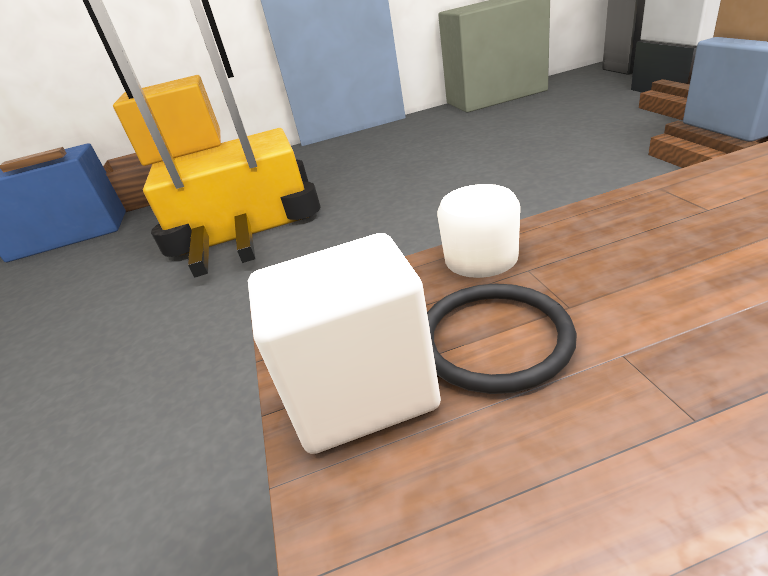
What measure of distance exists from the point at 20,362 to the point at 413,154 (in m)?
3.000

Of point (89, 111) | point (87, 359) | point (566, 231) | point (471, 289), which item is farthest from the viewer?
point (89, 111)

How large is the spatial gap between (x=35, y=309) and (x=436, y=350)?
10.055 feet

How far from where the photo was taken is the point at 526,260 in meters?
1.000

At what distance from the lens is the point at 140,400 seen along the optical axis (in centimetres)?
204.5

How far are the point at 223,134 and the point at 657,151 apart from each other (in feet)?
12.008

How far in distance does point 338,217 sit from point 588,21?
3.834 metres

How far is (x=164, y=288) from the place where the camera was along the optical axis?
2810 mm

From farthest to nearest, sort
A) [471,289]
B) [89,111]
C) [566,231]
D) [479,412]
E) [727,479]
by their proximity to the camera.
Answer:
[89,111]
[566,231]
[471,289]
[479,412]
[727,479]

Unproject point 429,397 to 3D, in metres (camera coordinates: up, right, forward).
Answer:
(-0.162, 0.067, 0.689)

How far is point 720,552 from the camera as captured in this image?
0.502 metres

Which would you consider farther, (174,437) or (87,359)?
(87,359)

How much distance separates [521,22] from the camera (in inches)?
167.41

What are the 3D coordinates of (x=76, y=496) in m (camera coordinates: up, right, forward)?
(-0.755, -1.114, 1.692)

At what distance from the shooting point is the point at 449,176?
3.406 m

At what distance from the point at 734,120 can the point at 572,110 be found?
1599mm

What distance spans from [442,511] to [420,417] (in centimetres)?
15.1

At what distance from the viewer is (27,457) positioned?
74.39 inches

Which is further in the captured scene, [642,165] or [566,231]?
[642,165]

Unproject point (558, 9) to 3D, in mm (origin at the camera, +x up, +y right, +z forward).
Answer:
(2853, 1788, 4786)

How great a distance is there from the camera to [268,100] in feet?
14.550

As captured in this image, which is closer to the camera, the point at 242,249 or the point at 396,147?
the point at 242,249

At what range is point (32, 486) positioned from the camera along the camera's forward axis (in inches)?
69.47
